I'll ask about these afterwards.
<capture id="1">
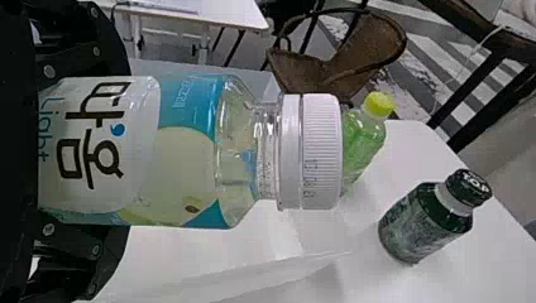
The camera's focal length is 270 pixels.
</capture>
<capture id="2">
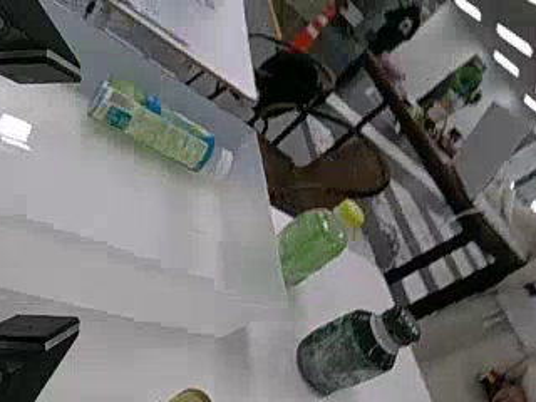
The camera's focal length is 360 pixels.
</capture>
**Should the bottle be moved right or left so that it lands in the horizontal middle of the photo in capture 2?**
right

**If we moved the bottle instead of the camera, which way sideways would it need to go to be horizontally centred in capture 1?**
left

